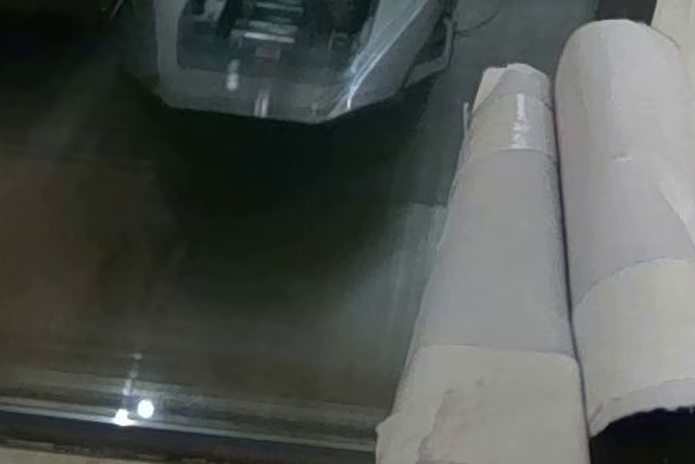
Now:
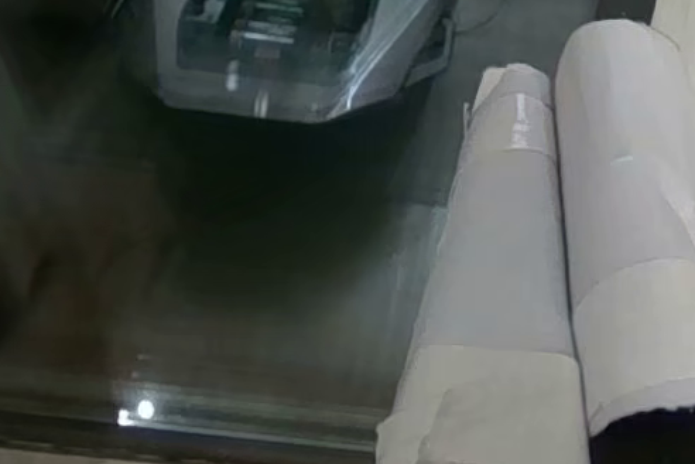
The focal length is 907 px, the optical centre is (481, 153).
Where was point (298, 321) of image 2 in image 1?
[298, 321]
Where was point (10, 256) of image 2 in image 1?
[9, 256]
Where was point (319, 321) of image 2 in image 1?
[319, 321]
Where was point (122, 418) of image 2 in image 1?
[121, 417]
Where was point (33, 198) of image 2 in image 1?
[32, 198]
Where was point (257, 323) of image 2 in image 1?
[257, 323]
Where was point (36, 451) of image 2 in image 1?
[35, 451]
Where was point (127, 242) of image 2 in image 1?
[127, 242]
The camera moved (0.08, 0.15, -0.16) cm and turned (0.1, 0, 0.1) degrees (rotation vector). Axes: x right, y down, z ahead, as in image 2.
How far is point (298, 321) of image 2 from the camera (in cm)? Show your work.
In image 1: (298, 321)
Lens distortion: small
Corrected for the turn = (298, 321) rotated by (-0.1, 0, -0.1) degrees = (298, 323)
Disparity in y = 323 − 321 = 2 px, too small to triangulate
Depth by eye ≈ 102.9 cm
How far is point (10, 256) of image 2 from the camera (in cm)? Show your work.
In image 1: (9, 256)
Lens distortion: small
Corrected for the turn = (9, 256) rotated by (-0.1, 0, -0.1) degrees = (9, 258)
Disparity in y = 258 − 256 = 2 px, too small to triangulate
Depth by eye ≈ 97.1 cm
